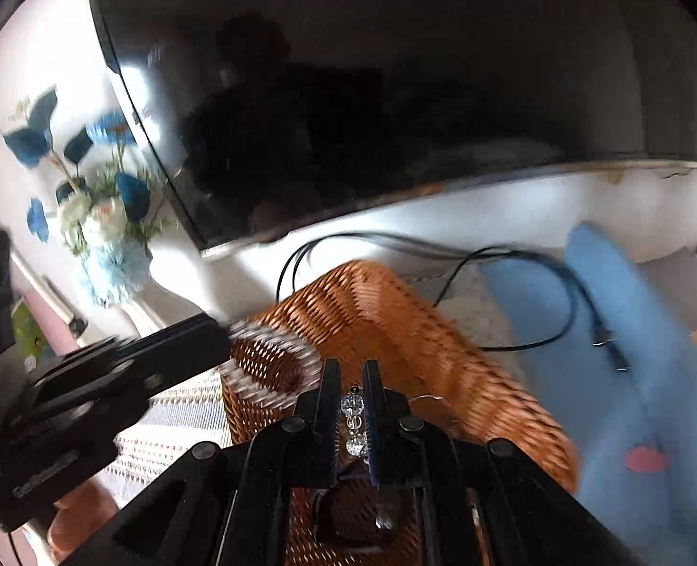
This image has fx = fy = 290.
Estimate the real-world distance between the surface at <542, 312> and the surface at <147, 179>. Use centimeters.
roughly 44 centimeters

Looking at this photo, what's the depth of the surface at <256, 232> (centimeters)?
roughly 21 centimeters

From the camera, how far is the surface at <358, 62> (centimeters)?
roughly 14 centimeters

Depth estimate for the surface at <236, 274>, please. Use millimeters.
roughly 366 millimeters

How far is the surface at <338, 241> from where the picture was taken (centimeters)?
roughly 34 centimeters

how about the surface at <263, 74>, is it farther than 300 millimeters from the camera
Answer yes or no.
no

